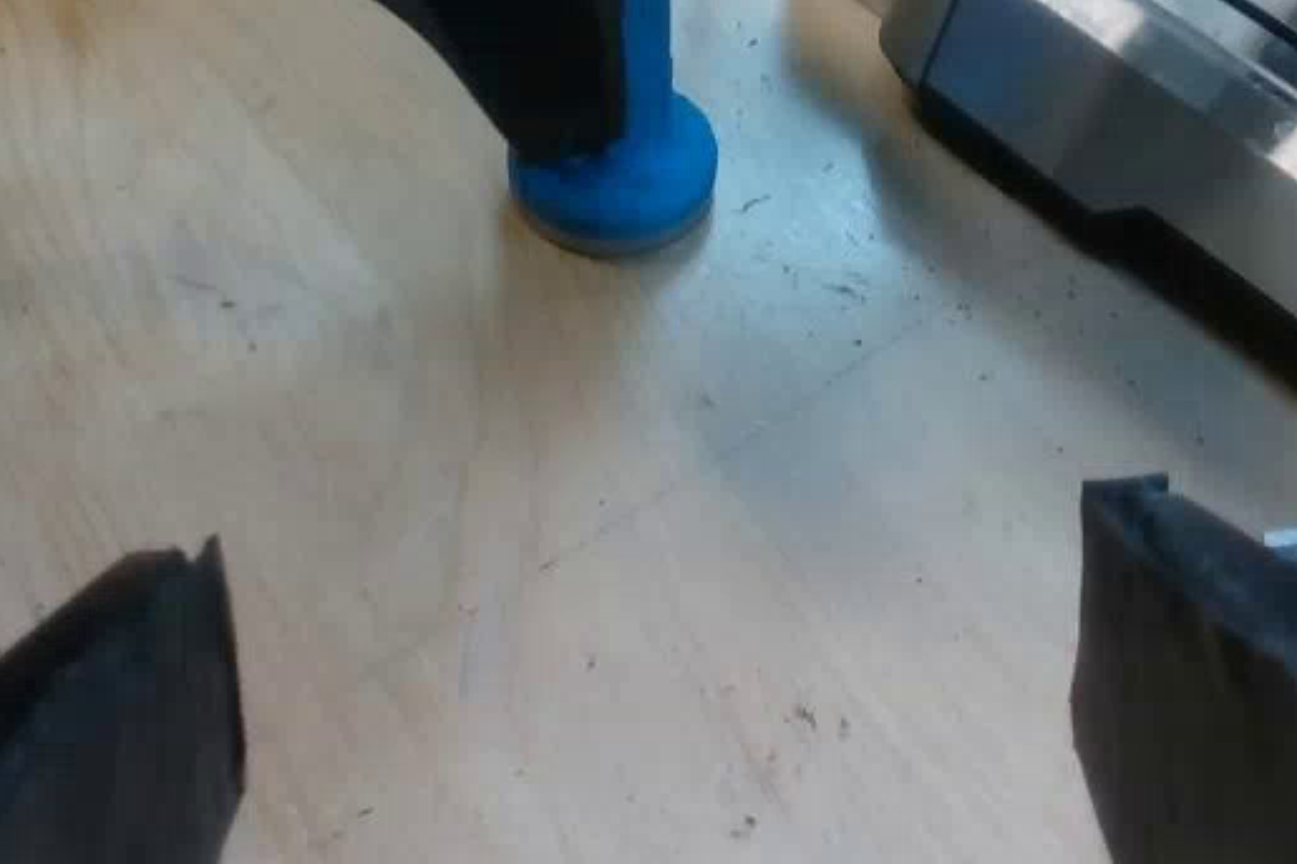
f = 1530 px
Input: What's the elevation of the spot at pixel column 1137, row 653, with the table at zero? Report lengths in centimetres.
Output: 17.5 cm
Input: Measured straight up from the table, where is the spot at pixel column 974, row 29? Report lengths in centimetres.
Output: 3.7 cm
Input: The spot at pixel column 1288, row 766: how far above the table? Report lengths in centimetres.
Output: 18.9 cm
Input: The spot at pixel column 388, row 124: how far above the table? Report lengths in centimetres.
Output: 0.0 cm
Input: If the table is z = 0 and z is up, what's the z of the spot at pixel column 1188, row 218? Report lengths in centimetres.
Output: 3.0 cm
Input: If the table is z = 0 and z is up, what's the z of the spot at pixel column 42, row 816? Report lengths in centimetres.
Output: 18.8 cm
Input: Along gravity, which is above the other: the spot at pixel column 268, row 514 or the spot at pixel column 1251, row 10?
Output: the spot at pixel column 1251, row 10
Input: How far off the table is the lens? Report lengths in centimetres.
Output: 26.7 cm
